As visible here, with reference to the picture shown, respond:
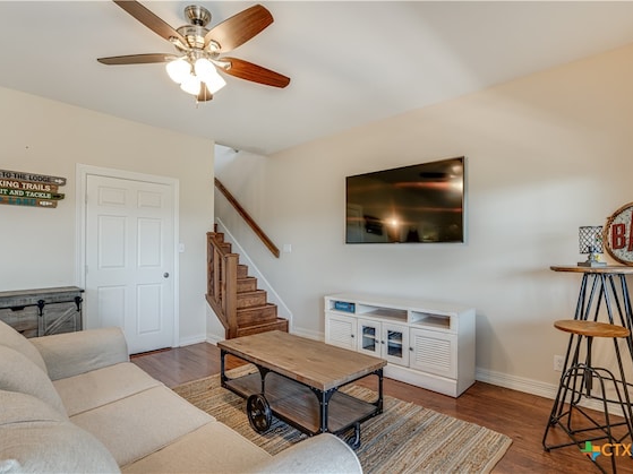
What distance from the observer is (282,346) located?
102 inches

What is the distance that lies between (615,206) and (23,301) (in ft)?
15.6

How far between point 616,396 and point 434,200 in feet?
6.59

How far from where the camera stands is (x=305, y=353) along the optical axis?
2.44 meters

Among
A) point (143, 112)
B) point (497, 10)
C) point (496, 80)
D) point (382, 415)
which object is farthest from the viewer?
point (143, 112)

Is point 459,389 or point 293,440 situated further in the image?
point 459,389

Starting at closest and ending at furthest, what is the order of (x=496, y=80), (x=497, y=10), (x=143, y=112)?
(x=497, y=10) < (x=496, y=80) < (x=143, y=112)

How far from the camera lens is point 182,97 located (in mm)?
3294

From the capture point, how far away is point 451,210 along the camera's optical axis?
3.24m

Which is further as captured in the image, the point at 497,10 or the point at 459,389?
the point at 459,389

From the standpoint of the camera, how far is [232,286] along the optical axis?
13.5 feet

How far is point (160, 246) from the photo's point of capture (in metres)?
4.12

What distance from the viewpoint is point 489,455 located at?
2.04 meters

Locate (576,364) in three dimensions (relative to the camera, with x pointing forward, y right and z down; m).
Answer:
(2.20, 1.65, 0.81)

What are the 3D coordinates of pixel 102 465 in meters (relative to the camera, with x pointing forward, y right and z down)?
(0.80, -0.49, 0.53)

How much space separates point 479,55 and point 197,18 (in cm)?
200

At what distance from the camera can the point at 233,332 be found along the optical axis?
162 inches

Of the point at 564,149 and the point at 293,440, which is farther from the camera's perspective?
the point at 564,149

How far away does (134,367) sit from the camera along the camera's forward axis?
88.9 inches

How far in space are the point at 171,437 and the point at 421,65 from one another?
115 inches

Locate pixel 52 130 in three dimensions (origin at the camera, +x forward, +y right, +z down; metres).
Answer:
(3.36, -2.58, -1.04)

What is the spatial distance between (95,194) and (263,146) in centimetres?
213

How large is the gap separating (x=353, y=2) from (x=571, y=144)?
2.01m
